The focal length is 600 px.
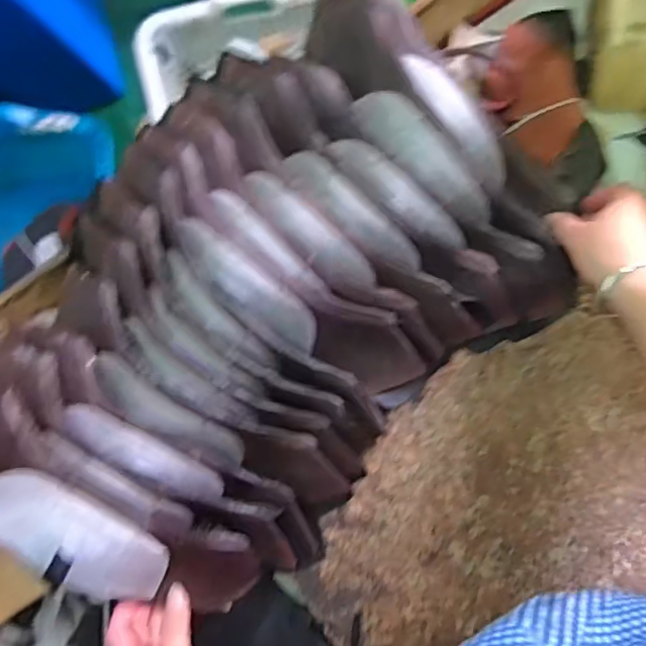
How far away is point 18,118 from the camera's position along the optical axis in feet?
3.728

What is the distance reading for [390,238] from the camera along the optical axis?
478 mm

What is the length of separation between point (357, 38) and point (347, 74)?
2.7 cm

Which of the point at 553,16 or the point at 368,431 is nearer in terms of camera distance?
the point at 368,431

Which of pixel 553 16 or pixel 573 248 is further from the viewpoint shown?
pixel 553 16

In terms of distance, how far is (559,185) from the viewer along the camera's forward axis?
47.8 cm

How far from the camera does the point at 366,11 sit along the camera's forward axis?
463mm

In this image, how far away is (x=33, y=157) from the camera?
1.316 metres

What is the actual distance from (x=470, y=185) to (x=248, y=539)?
1.138 feet

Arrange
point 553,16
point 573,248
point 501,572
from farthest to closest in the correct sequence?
point 553,16
point 501,572
point 573,248

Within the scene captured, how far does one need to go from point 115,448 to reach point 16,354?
4.17 inches

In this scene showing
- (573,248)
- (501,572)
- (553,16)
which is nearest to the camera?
(573,248)

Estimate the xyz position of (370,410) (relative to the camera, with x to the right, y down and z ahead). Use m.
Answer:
(0.042, 0.071, 0.482)

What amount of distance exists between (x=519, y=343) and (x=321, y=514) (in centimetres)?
22.5

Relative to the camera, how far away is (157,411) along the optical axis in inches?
19.20

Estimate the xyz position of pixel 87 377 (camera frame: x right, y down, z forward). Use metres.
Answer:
(-0.176, 0.044, 0.502)

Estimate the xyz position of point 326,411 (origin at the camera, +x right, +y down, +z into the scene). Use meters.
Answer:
(0.007, 0.072, 0.487)

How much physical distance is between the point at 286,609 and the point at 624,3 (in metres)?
0.563

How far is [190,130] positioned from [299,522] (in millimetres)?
335

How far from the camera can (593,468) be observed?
0.472 m

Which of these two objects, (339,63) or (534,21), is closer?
(339,63)

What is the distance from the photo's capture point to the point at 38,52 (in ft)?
3.852

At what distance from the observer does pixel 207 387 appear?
0.484 meters
